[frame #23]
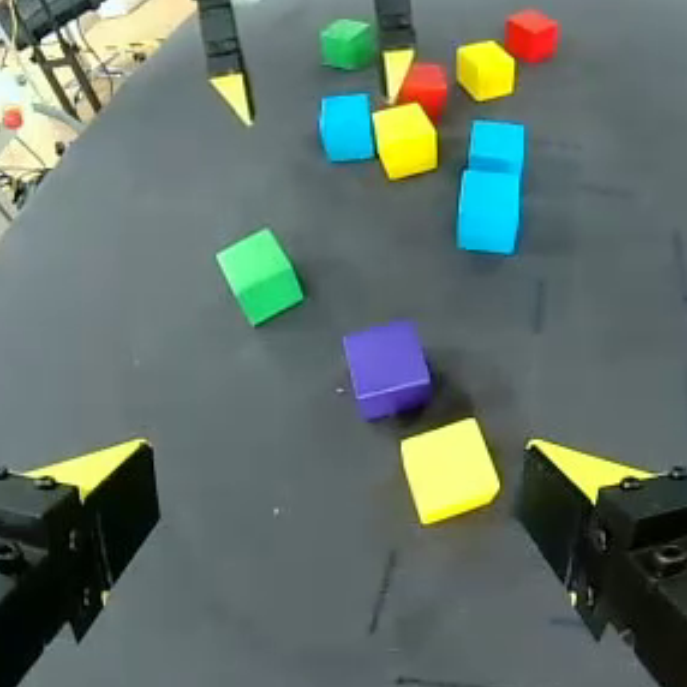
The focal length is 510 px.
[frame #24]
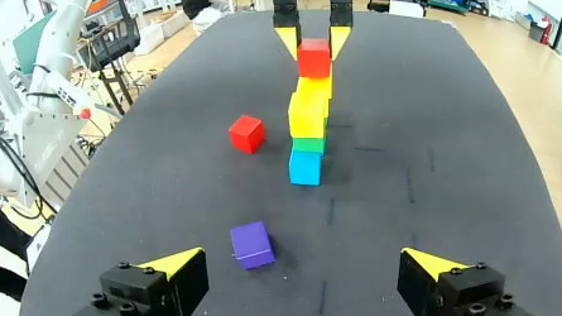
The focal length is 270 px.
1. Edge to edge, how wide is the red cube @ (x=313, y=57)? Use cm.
3.2cm
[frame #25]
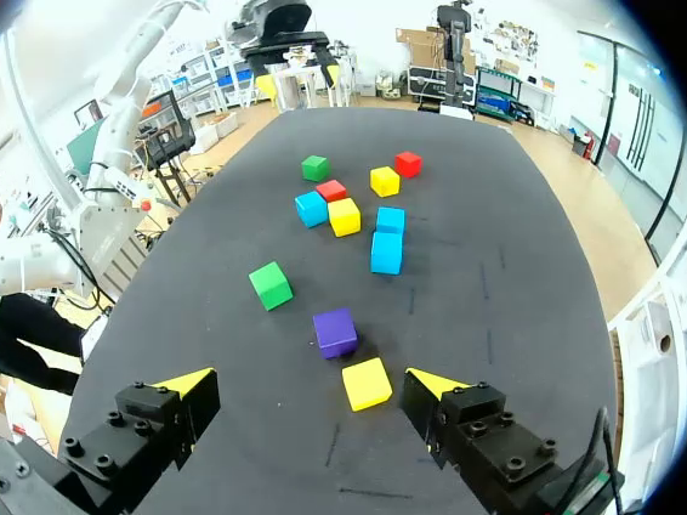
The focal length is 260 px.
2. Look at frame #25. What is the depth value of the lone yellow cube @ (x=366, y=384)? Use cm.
17.0cm
